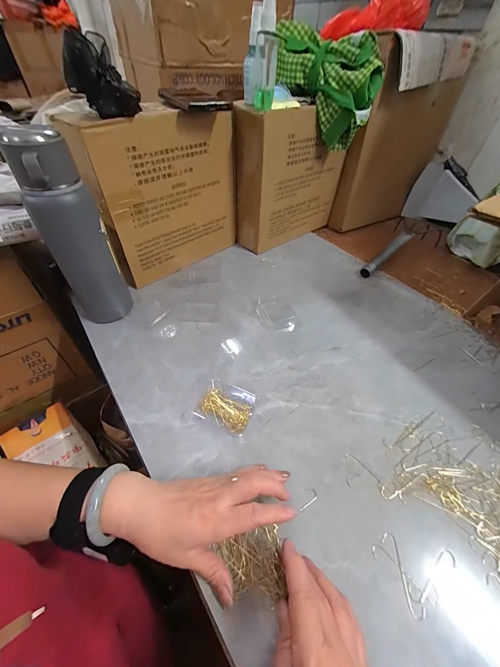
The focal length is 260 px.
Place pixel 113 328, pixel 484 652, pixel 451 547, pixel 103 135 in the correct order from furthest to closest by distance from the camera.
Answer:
pixel 113 328, pixel 103 135, pixel 451 547, pixel 484 652

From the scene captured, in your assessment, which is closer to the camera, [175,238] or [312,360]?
[312,360]

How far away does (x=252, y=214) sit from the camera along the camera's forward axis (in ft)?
2.00

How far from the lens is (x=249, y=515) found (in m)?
0.24

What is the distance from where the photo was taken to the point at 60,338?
0.62 m

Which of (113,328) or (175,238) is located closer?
(113,328)

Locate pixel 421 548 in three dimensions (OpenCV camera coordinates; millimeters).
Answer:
(177, 221, 273)

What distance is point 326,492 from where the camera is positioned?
11.95 inches

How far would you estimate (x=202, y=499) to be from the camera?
254mm

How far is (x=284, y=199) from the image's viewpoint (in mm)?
607

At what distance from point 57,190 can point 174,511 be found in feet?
1.26

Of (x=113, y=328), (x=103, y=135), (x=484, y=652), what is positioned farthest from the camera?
(x=113, y=328)

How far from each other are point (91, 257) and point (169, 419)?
0.28m

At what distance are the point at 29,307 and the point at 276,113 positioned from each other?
1.934 feet

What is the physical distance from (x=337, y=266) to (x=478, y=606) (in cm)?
57.0

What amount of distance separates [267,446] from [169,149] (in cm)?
49.1

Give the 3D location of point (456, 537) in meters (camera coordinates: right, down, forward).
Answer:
(0.219, 0.216, 0.281)

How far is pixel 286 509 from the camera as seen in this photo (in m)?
0.25

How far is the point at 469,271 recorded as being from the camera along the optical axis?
2.171 feet

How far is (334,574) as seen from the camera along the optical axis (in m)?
0.26

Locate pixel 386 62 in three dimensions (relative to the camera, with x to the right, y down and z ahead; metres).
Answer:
(0.272, -0.539, 0.527)

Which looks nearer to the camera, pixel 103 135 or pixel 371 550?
pixel 371 550

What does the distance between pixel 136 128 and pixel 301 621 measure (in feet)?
1.94
